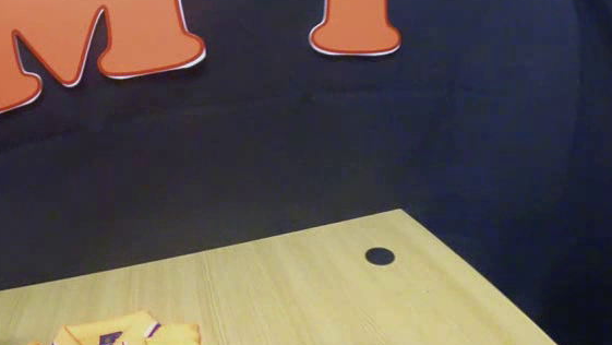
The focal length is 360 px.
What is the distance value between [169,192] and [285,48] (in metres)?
0.318

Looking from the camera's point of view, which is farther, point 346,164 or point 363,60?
point 346,164

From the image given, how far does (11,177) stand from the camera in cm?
42.7

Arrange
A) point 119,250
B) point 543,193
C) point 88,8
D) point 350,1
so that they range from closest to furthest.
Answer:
point 88,8 < point 350,1 < point 119,250 < point 543,193

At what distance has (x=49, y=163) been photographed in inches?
17.64

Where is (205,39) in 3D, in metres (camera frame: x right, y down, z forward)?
(-0.131, -0.219, 0.453)

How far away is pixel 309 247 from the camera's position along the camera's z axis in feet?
2.031

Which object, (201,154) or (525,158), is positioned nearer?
(201,154)

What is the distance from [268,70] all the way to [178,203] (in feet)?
0.944

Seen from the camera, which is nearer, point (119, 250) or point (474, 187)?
point (119, 250)

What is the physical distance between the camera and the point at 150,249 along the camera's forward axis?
57.9 cm

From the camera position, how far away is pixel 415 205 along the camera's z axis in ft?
2.393

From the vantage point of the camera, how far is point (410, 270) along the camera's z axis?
530mm

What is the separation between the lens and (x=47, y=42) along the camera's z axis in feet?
1.209

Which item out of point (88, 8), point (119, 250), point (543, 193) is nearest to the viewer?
point (88, 8)

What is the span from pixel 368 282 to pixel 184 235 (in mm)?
332

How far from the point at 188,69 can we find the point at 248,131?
0.474ft

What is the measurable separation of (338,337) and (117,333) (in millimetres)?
319

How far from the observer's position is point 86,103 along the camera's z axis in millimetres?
434

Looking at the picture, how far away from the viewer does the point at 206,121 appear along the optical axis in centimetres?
51.2

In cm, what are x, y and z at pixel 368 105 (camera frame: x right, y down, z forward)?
(10.6, -13.0, 57.9)

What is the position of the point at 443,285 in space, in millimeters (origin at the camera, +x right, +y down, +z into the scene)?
(215, 183, 481)

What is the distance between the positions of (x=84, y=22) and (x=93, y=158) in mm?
244
